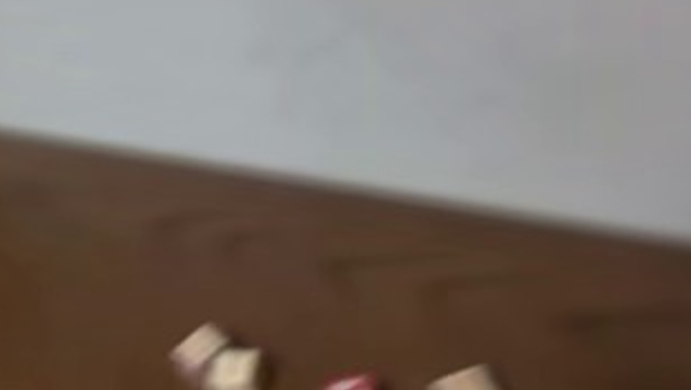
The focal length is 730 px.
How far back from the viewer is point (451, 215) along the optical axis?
0.656 meters

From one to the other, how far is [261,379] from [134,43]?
357 millimetres

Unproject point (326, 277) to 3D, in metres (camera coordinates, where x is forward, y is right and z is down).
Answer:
(0.627, -0.018, 0.072)

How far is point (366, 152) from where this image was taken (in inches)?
26.19

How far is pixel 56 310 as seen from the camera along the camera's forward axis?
0.660 meters

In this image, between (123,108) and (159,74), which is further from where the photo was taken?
(123,108)

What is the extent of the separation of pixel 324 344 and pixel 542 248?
0.191 meters

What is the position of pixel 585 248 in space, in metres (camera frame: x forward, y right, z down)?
(0.601, 0.184, 0.044)

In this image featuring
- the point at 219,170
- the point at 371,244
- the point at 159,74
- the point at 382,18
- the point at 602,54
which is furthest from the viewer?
the point at 219,170

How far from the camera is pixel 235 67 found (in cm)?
66.5

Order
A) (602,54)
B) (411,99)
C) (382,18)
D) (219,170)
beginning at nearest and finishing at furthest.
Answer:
(602,54), (382,18), (411,99), (219,170)

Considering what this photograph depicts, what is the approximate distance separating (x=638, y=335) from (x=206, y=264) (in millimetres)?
361

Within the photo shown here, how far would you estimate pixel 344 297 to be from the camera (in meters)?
0.608

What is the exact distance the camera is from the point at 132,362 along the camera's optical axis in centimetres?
59.6

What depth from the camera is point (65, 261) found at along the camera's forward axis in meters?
0.712

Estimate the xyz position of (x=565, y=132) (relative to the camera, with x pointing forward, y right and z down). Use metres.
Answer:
(0.563, 0.156, -0.043)

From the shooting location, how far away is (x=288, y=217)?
696 millimetres

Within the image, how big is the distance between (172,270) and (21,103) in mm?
364

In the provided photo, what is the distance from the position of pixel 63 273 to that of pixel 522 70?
465 millimetres

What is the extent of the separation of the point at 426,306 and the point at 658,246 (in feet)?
0.584

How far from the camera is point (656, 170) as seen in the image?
1.816 ft

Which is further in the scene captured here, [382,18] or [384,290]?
[384,290]

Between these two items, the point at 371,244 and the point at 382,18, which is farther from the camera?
the point at 371,244
